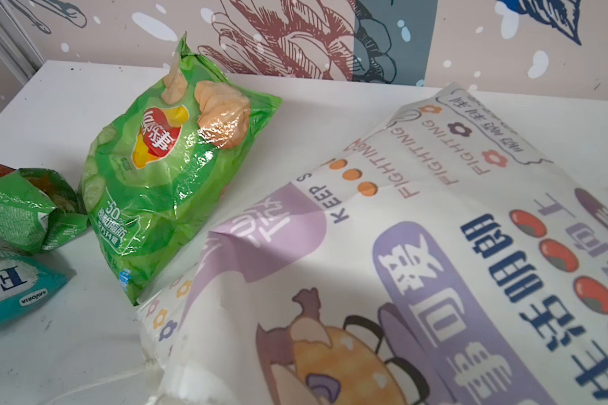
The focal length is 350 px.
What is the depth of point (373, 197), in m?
0.15
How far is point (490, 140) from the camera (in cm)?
19.7
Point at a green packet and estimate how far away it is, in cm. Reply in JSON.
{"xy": [164, 157], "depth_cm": 31.1}
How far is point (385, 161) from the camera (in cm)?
17.4
